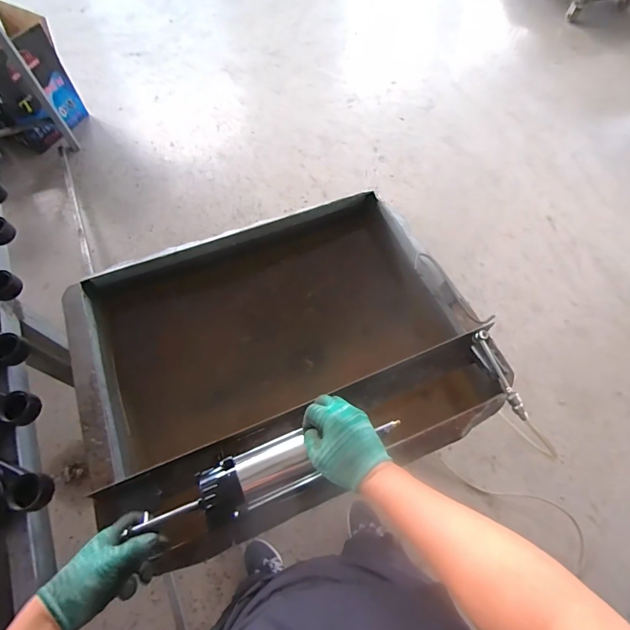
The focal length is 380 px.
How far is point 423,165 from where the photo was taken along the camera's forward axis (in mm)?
2156

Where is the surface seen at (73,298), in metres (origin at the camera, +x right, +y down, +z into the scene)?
(-0.503, -0.035, 0.800)

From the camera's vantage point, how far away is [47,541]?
0.641m

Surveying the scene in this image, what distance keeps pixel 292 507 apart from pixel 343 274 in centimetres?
57.9

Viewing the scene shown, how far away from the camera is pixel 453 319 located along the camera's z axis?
0.803m

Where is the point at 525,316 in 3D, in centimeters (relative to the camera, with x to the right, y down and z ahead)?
(89.7, 0.8, 164.1)

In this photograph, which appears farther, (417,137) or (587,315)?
(417,137)

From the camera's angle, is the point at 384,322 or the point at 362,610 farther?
the point at 384,322

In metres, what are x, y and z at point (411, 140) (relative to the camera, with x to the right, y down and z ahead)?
(0.554, -0.996, 2.195)

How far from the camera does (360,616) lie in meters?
0.337

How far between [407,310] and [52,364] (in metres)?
0.869

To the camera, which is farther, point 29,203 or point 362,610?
point 29,203

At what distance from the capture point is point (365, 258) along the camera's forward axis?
1024 mm

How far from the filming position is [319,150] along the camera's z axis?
2108 millimetres

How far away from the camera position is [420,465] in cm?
138.2

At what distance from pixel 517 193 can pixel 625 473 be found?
134.0 centimetres

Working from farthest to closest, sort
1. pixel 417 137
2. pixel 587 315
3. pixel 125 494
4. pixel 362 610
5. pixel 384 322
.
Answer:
pixel 417 137 → pixel 587 315 → pixel 384 322 → pixel 125 494 → pixel 362 610

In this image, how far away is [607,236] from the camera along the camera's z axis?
189.5 centimetres

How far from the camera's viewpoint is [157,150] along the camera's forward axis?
7.124ft

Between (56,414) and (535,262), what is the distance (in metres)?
2.163

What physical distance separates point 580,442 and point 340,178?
5.245 feet

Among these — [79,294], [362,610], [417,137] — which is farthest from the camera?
[417,137]

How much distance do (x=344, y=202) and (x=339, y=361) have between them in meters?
0.393
